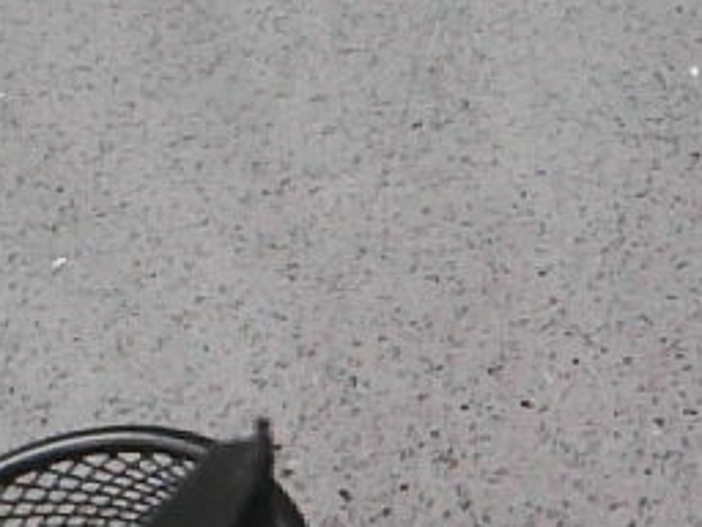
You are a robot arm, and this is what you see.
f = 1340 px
1. Quick one: depth of pixel column 571, row 322?
around 0.350 metres
2. In the actual world, pixel column 316, row 188 is how far from pixel column 132, row 56?
around 0.110 metres
3. Tell me the distance from the viewpoint to pixel column 396, row 97.
around 0.430 metres
4. Which is farther from the spot the photo was taken from, pixel column 132, row 56 or pixel column 316, row 188?
pixel column 132, row 56
5. How far into the scene is pixel column 78, row 102, counting from the camera?
around 0.473 metres
6. If you measured straight from pixel column 78, row 102 to pixel column 530, row 360 with a ruler, what would you get?
around 0.205 metres
7. Is the gap between the camera and pixel column 530, row 360 smaller than 0.22 metres? True or false?
false
8. Range to pixel column 311, row 226?
around 0.401 metres
